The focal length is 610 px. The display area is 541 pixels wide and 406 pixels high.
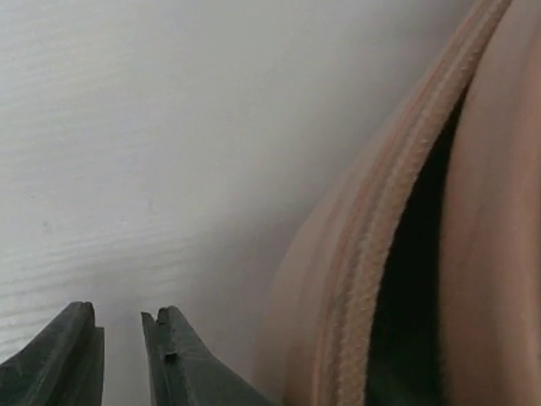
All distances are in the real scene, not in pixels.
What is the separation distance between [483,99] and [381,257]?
31 mm

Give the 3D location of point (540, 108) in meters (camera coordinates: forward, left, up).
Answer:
(0.102, -0.039, 0.014)

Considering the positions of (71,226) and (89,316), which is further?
(71,226)

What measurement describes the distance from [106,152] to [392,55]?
10.7cm

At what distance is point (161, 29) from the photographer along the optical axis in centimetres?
21.1

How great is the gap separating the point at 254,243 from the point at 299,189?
0.03 m

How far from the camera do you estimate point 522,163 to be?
0.329 feet

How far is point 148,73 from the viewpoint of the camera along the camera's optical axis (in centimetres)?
20.7

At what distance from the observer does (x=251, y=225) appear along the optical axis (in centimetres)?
20.6

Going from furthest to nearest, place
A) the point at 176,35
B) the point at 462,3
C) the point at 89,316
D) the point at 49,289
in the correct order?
the point at 462,3 → the point at 176,35 → the point at 49,289 → the point at 89,316

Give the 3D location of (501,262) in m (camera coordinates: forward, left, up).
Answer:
(0.099, -0.034, -0.009)

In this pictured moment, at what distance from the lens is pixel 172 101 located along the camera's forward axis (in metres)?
0.21

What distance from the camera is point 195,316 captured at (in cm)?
19.5

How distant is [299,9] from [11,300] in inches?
5.60

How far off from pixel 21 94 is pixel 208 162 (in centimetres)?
6.8

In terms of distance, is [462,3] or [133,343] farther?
[462,3]

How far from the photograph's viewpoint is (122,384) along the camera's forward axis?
0.18 metres

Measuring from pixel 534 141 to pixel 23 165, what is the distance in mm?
150

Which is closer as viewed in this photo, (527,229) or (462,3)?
(527,229)

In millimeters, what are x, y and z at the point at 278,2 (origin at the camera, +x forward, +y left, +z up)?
(224, -1, 71)

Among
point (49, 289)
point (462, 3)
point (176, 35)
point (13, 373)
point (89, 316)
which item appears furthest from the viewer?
point (462, 3)

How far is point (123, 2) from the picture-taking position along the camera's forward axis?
21.0cm

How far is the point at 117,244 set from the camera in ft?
0.63
